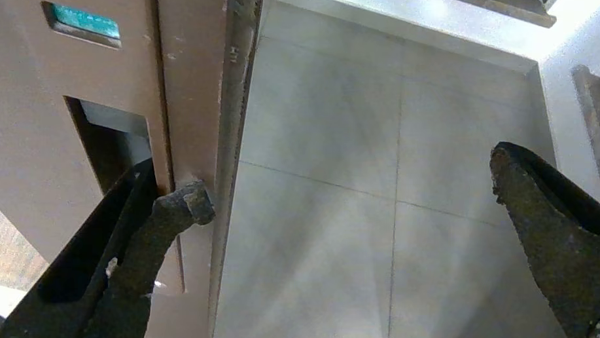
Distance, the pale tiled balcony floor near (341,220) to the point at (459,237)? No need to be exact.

0.4 m

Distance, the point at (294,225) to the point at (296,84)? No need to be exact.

0.5 m

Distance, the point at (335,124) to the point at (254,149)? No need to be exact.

0.3 m

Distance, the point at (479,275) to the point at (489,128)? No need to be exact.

0.6 m

